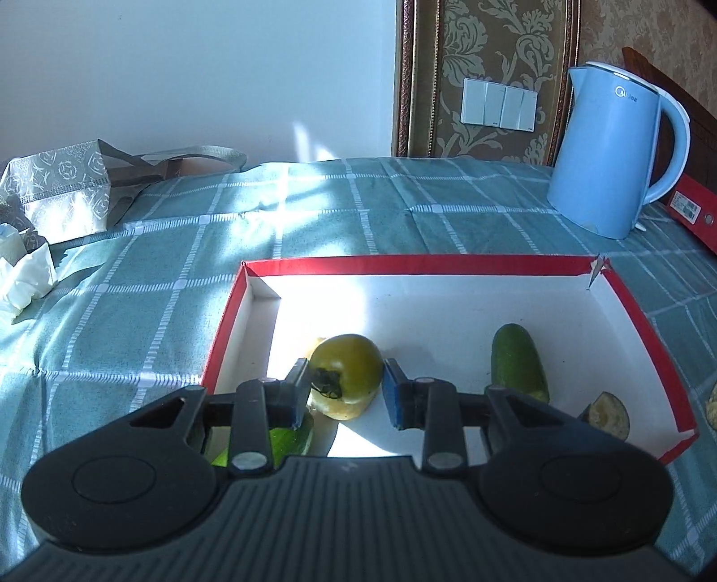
<question>Distance of the shallow red-rimmed white cardboard box at (421, 264) relative to the blue electric kettle at (614, 151)?</question>
<answer>approximately 33.2 centimeters</answer>
<question>what is distance of the point at (562, 221) to the camera</question>
<answer>approximately 37.7 centimeters</answer>
<question>Does the shallow red-rimmed white cardboard box at (421, 264) sit beyond the 10 centimeters mark from the camera? Answer yes or no.</question>
<answer>yes</answer>
<question>Is the round green tomato at (347, 369) less than 29 centimeters away from where the picture was taken? Answer yes or no.</question>
<answer>yes</answer>
<question>does the teal checked tablecloth at (403, 210) exceed 60 centimeters in distance from the camera
Answer yes or no.</question>
<answer>no</answer>
<question>quick q: the point at (438, 203) farther from cam than the point at (233, 326)? Answer yes or no.</question>
<answer>yes</answer>
